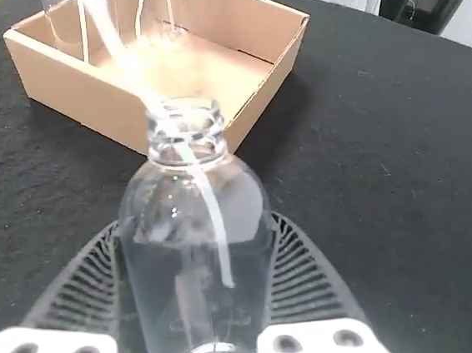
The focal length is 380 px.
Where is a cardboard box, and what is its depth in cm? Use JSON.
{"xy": [244, 37], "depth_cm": 32.3}
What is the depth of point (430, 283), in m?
0.210
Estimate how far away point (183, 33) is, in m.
0.342
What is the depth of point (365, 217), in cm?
23.3
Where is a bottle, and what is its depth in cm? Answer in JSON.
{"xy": [196, 317], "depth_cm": 12.5}
